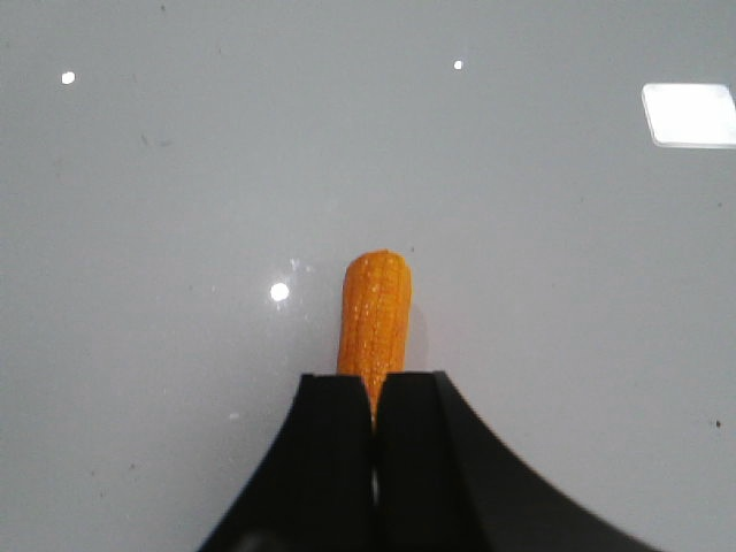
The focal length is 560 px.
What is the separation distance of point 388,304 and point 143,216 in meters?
0.22

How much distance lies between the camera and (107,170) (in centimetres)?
47.7

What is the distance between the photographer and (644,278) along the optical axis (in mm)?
388

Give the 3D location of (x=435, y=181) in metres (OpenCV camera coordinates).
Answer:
(0.056, -0.065, 0.448)

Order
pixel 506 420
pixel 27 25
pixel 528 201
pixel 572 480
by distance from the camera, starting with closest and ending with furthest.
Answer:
pixel 572 480 → pixel 506 420 → pixel 528 201 → pixel 27 25

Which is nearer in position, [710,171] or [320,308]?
[320,308]

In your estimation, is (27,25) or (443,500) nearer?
(443,500)

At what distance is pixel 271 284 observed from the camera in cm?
40.4

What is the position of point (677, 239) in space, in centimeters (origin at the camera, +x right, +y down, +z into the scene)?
(22.2, -1.6, 40.4)

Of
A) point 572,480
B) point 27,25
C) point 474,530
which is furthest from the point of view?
point 27,25

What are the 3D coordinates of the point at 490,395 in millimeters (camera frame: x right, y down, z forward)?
(78, 81, 349)

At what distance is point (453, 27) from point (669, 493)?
443 millimetres

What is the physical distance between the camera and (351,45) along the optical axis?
55.3 centimetres

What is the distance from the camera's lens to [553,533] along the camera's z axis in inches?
2.69

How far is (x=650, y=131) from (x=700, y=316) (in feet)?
0.56

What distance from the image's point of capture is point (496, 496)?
0.07 m

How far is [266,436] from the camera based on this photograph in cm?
34.4

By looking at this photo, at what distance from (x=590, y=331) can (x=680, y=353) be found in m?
0.05

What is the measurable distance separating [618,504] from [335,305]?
0.20 meters

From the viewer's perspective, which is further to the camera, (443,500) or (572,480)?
(572,480)

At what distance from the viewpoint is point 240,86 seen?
0.53 m

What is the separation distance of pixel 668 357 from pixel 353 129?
0.966ft

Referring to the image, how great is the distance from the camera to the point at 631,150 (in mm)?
454
